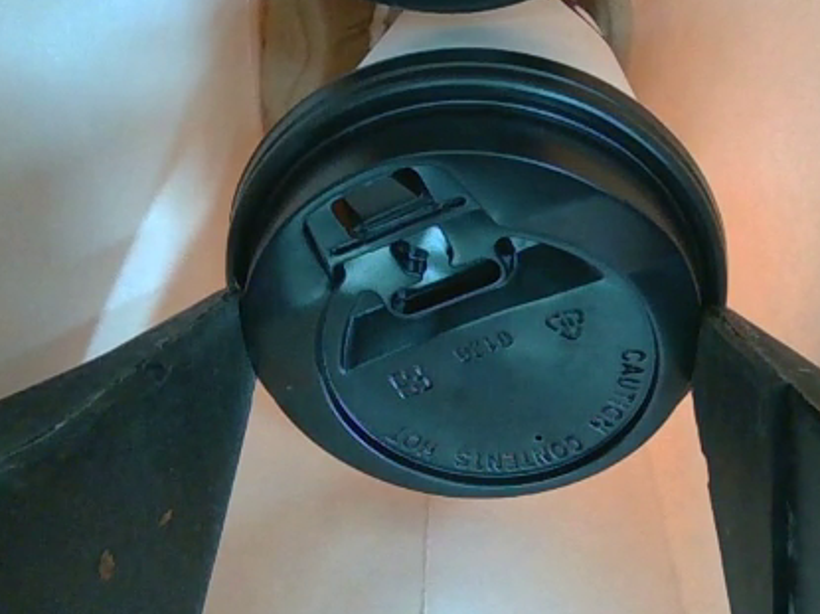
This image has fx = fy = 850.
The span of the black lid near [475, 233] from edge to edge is 0.082 meters.
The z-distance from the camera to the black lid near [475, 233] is 0.129 meters.
